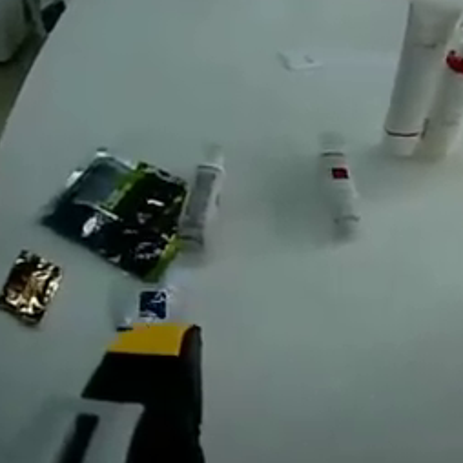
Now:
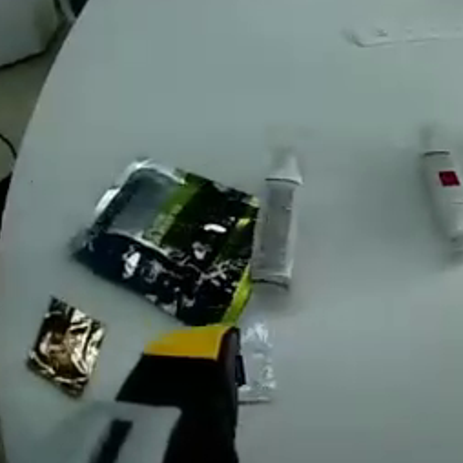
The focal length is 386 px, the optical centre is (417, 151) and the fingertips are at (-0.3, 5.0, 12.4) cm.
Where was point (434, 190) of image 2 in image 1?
[327, 182]
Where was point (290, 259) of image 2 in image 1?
[207, 222]
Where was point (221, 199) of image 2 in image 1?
[163, 182]
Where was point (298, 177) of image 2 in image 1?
[220, 166]
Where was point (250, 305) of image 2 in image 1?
[177, 260]
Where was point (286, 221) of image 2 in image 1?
[207, 195]
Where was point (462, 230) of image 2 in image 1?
[343, 213]
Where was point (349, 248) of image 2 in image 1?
[255, 223]
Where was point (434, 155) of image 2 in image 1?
[330, 156]
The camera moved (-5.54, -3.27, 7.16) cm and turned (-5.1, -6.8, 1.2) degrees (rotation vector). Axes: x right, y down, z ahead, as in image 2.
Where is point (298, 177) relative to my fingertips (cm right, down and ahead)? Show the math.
Match in image 1: (220, 166)
Lens distortion: significant, but it mostly cancels in the depth
Without the rotation = (220, 166) rotated by (5.1, 6.8, -1.2) degrees = (275, 135)
Parallax in y = 135 - 177 = -42 px
Pixels from centre = 135 - 151 = -16 px
Depth = (focal length * move down - pixels from centre * move ahead) / parallax = (386 * (-3.27) - (-16) * 7.16) / (-42) = (-1262.22 - (-114.56)) / (-42) = -1147.66 / (-42) = 27.3 cm
Right of the camera: about -8.8 cm
Down from the camera: about 1.9 cm
Offset = (right, down, depth) - fingertips = (-8.8, 1.9, 27.3) - (-0.3, 5.0, 12.4) = (-8.5, -3.1, 14.9) cm
If I closed now, would that point be between the fingertips? no
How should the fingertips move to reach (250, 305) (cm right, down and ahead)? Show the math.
Match in image 1: (177, 260)
Lens distortion: significant, but it mostly cancels in the depth
Without the rotation = (177, 260) rotated by (5.1, 6.8, -1.2) degrees = (242, 222)
Parallax in y = 222 - 305 = -83 px
Pixels from centre = 222 - 151 = 71 px
Depth = (focal length * move down - pixels from centre * move ahead) / parallax = (386 * (-3.27) - 71 * 7.16) / (-83) = (-1262.22 - 508.36) / (-83) = -1770.58 / (-83) = 21.3 cm
Right of the camera: about -10.5 cm
Down from the camera: about 9.7 cm
Offset = (right, down, depth) - fingertips = (-10.5, 9.7, 21.3) - (-0.3, 5.0, 12.4) = (-10.2, 4.7, 8.9) cm
If I closed now, would that point be between the fingertips? no
